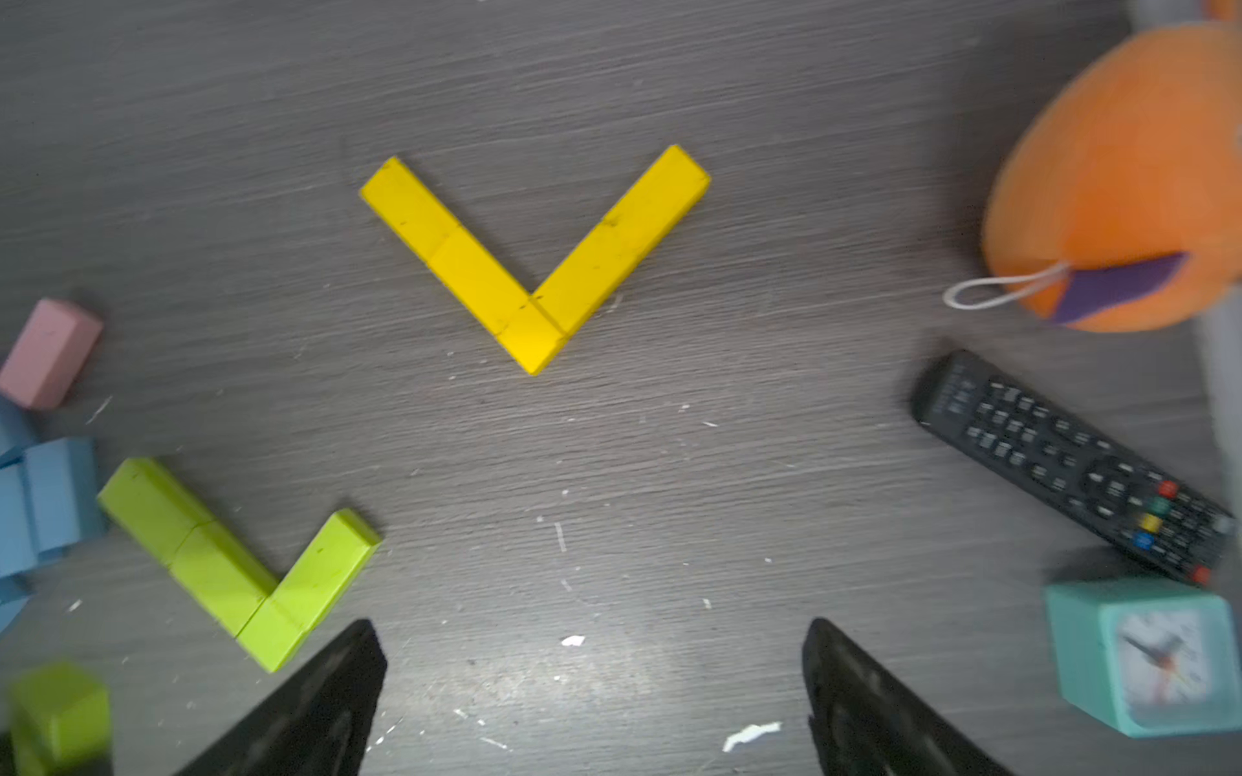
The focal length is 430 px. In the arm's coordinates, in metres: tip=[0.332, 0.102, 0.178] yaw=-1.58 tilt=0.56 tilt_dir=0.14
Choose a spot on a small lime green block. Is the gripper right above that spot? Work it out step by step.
Small lime green block: at (222, 575)
Spot straight below the gripper: (630, 510)
Error right in the image: about -0.242 m
Error up in the image: about -0.037 m
Image right, in the arm's axes = (cos(yaw), sin(yaw)) = (cos(-1.58), sin(-1.58)) = (-0.009, -1.000)
Image up, in the arm's axes = (-sin(yaw), cos(yaw)) = (1.000, -0.009)
Move = error right * image right + error up * image up = -0.242 * (-0.009, -1.000) + (-0.037) * (1.000, -0.009) = (-0.035, 0.242) m
Goal = tip + move = (0.332, 0.102) + (-0.035, 0.242) = (0.297, 0.344) m
Length of the move = sqrt((-0.035)^2 + 0.242^2) = 0.245 m
Lined up (within 0.02 m)? 0.245 >= 0.02, so no
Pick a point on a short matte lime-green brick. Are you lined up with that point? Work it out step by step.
Short matte lime-green brick: at (149, 502)
Spot straight below the gripper: (630, 510)
Error right in the image: about -0.291 m
Error up in the image: about 0.001 m
Image right, in the arm's axes = (cos(yaw), sin(yaw)) = (cos(-1.58), sin(-1.58)) = (-0.009, -1.000)
Image up, in the arm's axes = (-sin(yaw), cos(yaw)) = (1.000, -0.009)
Move = error right * image right + error up * image up = -0.291 * (-0.009, -1.000) + 0.001 * (1.000, -0.009) = (0.004, 0.291) m
Goal = tip + move = (0.332, 0.102) + (0.004, 0.291) = (0.336, 0.393) m
Length of the move = sqrt(0.004^2 + 0.291^2) = 0.291 m
Lined up (within 0.02 m)? 0.291 >= 0.02, so no
